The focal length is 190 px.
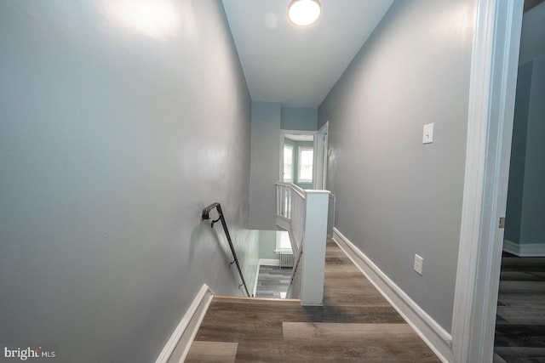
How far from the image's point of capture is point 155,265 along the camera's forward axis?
92cm

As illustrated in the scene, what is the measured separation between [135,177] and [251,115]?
4.06 meters

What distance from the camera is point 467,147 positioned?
1049mm

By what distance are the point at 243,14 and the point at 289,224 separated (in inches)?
133

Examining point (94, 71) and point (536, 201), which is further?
point (536, 201)

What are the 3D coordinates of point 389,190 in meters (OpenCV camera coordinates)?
(1.07, 0.09, 1.77)

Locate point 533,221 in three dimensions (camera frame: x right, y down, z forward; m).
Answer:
(3.48, 0.53, 2.58)

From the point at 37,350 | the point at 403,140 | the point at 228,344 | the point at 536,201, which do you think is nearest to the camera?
the point at 37,350

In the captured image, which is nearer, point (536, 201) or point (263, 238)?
point (536, 201)

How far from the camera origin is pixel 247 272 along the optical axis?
14.7ft

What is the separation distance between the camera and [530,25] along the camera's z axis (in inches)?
81.0

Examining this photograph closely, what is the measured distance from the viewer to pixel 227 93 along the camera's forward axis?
7.35 feet

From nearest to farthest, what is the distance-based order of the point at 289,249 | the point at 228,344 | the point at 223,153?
the point at 228,344
the point at 223,153
the point at 289,249

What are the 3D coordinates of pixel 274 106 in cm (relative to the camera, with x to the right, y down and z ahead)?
(5, -176, 456)

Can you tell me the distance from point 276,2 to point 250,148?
2.92 metres

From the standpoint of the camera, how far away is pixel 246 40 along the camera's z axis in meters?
2.41

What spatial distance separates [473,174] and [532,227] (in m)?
2.96

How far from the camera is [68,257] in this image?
53 centimetres

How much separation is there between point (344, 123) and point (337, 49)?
97cm

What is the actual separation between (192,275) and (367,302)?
4.73ft

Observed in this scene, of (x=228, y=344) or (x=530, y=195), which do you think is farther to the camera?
(x=530, y=195)

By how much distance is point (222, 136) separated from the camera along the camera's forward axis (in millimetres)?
2105

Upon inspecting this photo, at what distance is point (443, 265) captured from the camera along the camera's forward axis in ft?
3.93
